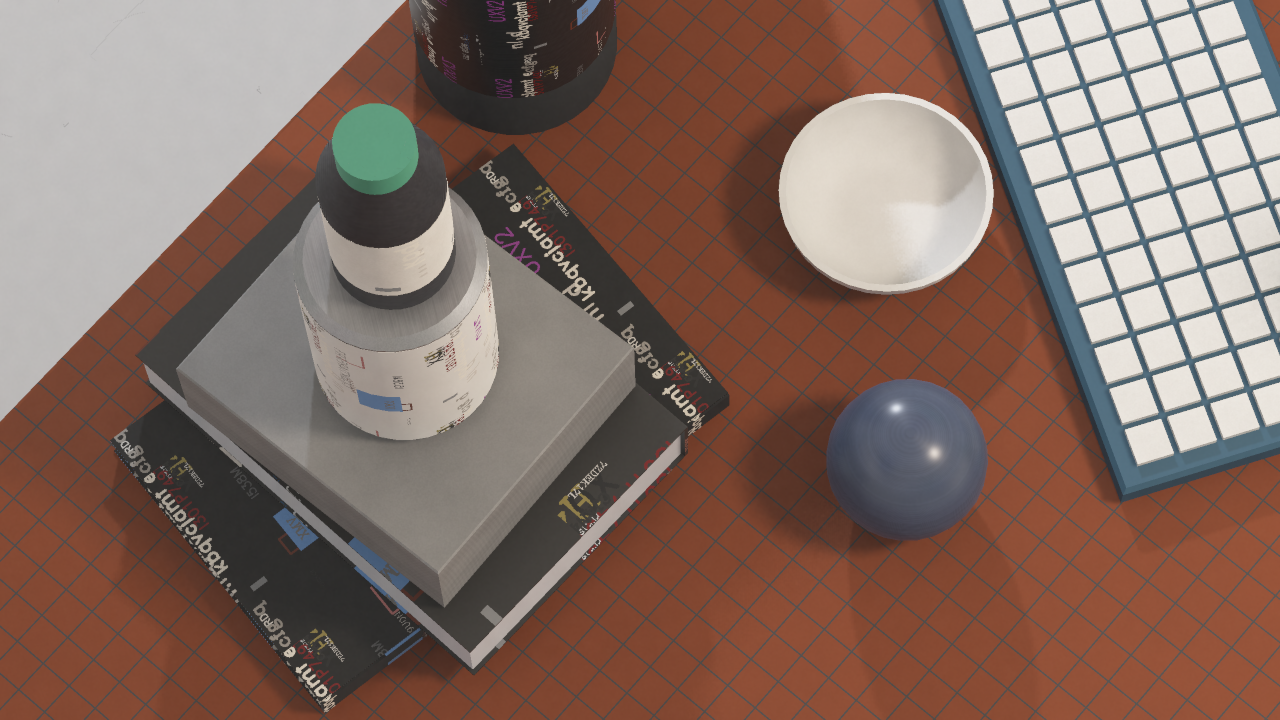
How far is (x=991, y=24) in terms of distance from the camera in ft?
6.185

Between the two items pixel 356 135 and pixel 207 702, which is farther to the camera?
pixel 207 702

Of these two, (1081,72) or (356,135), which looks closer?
(356,135)

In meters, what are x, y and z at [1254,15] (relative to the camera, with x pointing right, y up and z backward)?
(0.266, 0.149, -1.887)

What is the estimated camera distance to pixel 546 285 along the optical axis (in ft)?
5.779

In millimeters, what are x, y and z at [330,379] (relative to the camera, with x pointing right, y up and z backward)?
(-121, -8, -1702)

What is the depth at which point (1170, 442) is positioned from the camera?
5.972ft

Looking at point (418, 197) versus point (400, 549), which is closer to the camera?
point (418, 197)

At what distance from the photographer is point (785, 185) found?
184.5 centimetres

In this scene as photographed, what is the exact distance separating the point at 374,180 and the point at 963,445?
0.336 m

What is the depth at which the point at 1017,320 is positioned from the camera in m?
1.855

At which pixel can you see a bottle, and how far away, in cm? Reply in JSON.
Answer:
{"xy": [385, 208], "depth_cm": 156.3}

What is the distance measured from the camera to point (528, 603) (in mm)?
1787

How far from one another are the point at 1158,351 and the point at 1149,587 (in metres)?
0.100

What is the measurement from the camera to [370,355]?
164.5 cm

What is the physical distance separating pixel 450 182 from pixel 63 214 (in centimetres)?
69.5

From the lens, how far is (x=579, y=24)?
1808 mm

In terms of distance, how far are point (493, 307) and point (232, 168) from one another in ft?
2.825

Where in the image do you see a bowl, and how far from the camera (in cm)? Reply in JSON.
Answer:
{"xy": [886, 193], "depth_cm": 187.1}
